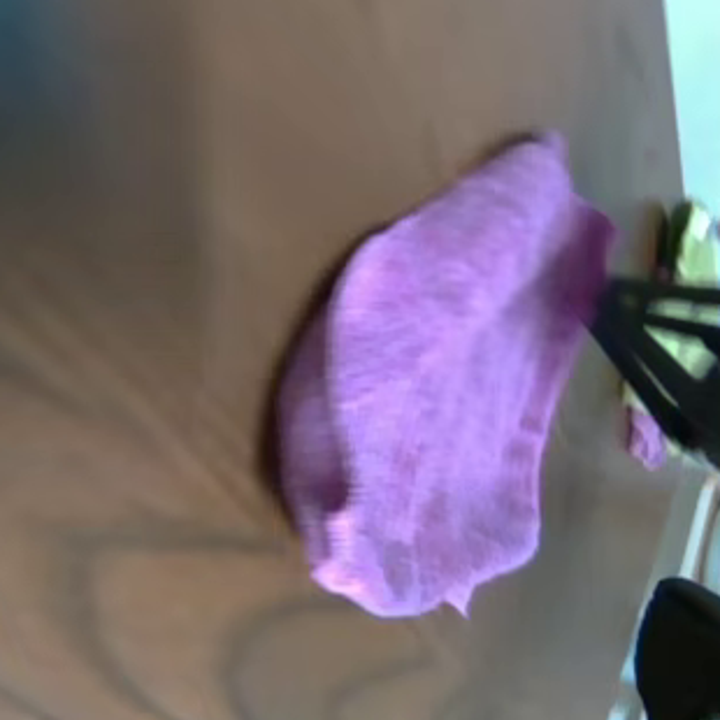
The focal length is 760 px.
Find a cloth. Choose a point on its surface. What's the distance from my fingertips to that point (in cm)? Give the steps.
Where the fingertips would meet: at (270, 619), depth ≈ 9.5 cm
Cloth: at (435, 354), depth ≈ 34.5 cm
Forward = object depth − fingertip depth = 34.5 − 9.5 = 25.0 cm
Right of the fingertips ≈ 7.3 cm
Down from the fingertips ≈ -3.3 cm
Straight-line distance = √(forward² + right² + down²) = √(25.0² + 7.3² + (-3.3)²) = 26.3 cm
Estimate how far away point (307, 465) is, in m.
0.276
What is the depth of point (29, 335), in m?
0.193
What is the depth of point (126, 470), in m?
0.227
